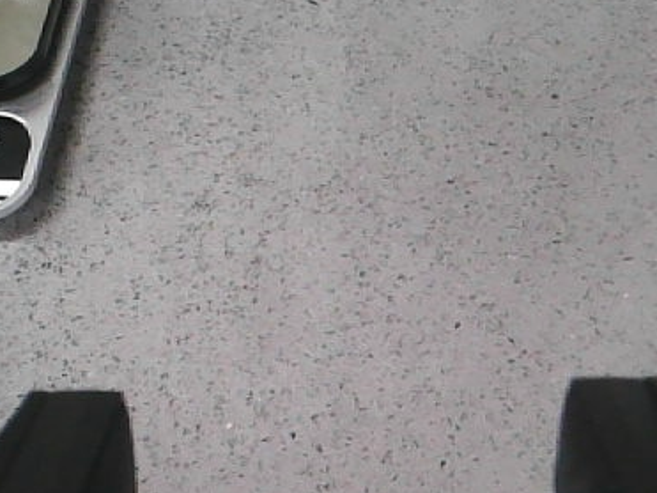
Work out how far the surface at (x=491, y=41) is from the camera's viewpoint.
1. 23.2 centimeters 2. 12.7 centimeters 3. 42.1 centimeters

3. 42.1 centimeters

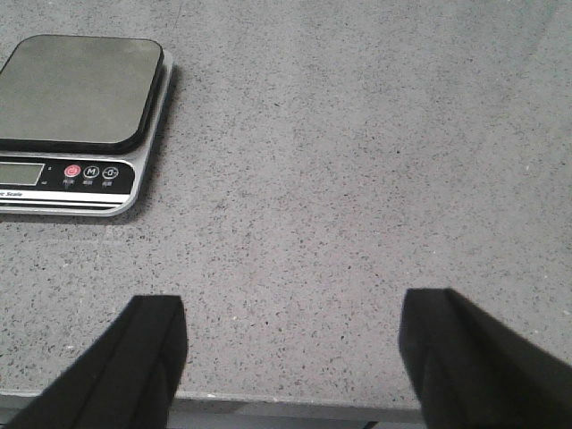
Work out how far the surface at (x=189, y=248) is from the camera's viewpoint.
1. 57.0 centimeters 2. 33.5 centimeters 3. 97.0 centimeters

2. 33.5 centimeters

